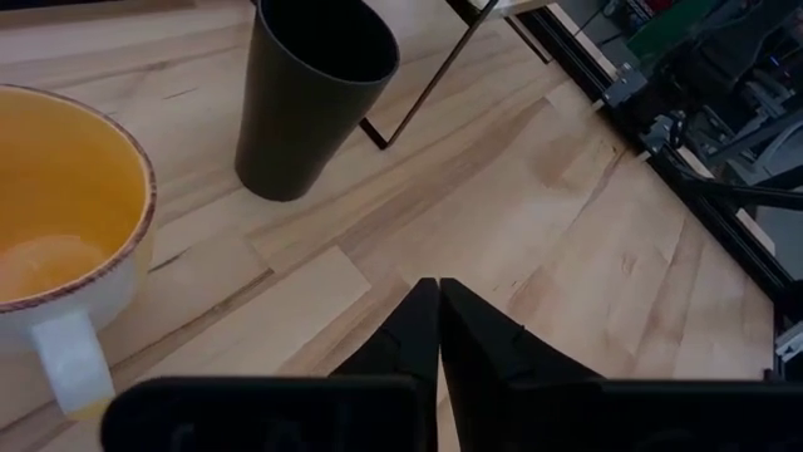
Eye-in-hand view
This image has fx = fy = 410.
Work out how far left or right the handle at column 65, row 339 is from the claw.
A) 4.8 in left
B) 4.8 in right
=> A
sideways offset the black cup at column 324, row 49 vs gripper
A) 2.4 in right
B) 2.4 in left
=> B
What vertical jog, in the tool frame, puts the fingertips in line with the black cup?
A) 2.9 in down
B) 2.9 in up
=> B
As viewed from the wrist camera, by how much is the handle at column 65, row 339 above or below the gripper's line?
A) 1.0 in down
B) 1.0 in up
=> A
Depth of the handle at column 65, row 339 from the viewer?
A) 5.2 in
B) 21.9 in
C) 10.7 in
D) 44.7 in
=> A
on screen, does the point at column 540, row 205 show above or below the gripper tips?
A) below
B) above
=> B
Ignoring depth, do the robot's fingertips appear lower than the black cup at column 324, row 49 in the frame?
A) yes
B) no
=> A
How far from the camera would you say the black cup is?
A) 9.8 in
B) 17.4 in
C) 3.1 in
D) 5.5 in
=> A
